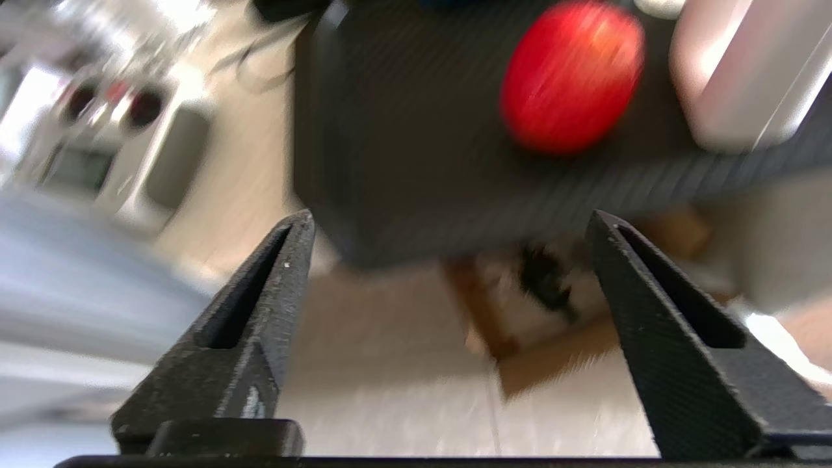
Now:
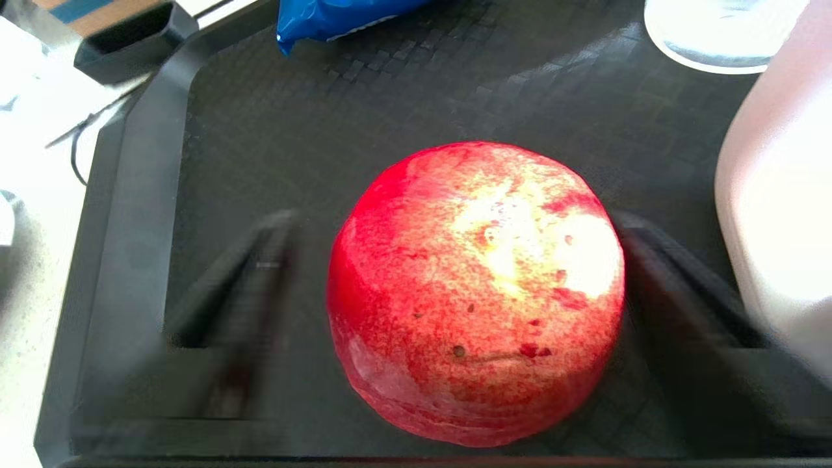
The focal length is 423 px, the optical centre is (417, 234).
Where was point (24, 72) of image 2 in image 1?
[191, 18]
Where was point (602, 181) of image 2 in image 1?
hidden
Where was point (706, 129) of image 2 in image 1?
[662, 43]
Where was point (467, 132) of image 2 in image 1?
hidden
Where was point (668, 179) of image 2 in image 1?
[645, 65]
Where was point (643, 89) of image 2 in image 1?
hidden
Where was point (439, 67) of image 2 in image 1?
[518, 15]
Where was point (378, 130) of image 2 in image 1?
[483, 47]
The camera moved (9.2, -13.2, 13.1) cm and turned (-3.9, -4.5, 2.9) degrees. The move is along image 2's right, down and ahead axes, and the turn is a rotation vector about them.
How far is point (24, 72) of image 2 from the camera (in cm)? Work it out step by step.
Same point in image 1: (191, 18)
Lens distortion: small
Corrected for the turn = (191, 18) rotated by (3.9, 4.5, -2.9) degrees = (214, 1)
Disparity in x = 214 − 24 = 190 px
Pixels from centre = 214 − 417 = -203 px
Depth = (focal length × move right − pixels from centre × move ahead) / disparity = (423 × 9.2 − (-203) × 13.1) / 190 = (3891.6 − (-2659.3)) / 190 = 6550.9 / 190 = 34.5 cm
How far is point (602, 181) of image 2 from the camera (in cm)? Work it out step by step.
Same point in image 1: hidden, so can't triangulate
Estimated depth ≈ 15.8 cm
